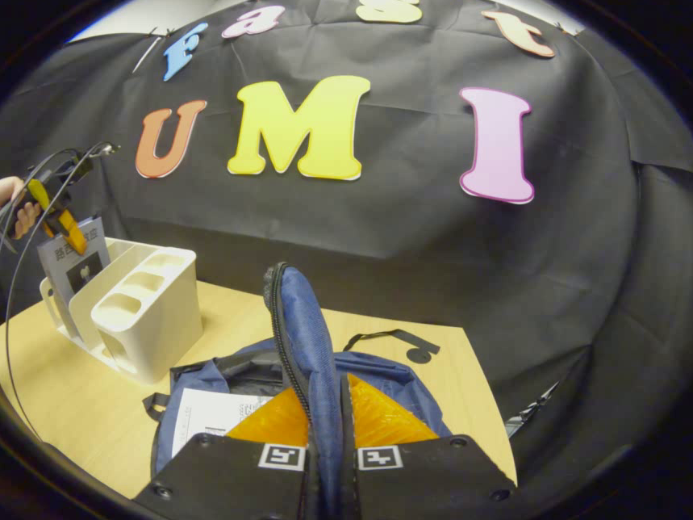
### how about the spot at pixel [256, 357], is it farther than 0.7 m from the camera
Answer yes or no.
no

